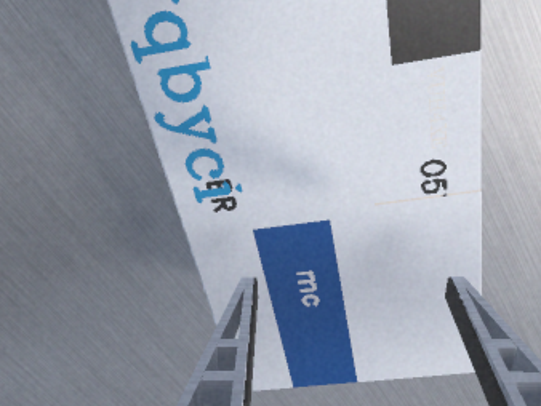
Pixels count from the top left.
**What is the depth separation between the box at x=316, y=88 and the spot at pixel x=525, y=152, the farther of the two (cm)? Return JSON.**
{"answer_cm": 6.7}

**So how far is the box at x=316, y=88 from the spot at pixel x=252, y=141 (cm)? Return JSON.**
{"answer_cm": 2.2}

**What's the depth of the spot at pixel x=252, y=141 in this frame (cm)? Return JSON.**
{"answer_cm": 12.1}

